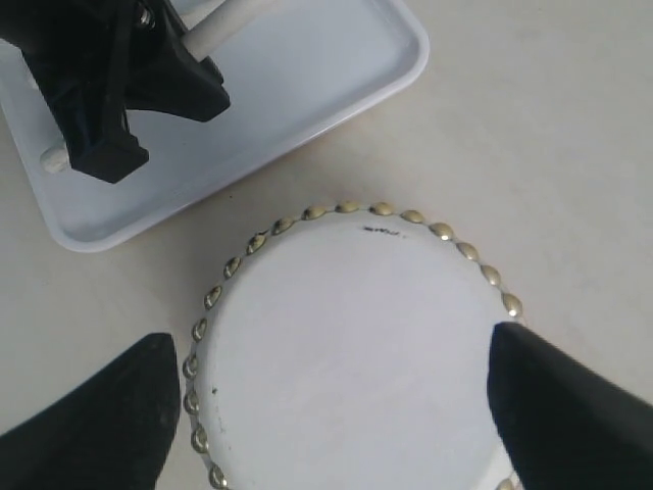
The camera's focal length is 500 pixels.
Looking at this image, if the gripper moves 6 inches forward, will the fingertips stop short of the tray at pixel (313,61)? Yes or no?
Yes
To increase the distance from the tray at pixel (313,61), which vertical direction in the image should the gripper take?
Down
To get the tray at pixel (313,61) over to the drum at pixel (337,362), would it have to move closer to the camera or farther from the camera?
Closer
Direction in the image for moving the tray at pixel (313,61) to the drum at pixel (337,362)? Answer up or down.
Down
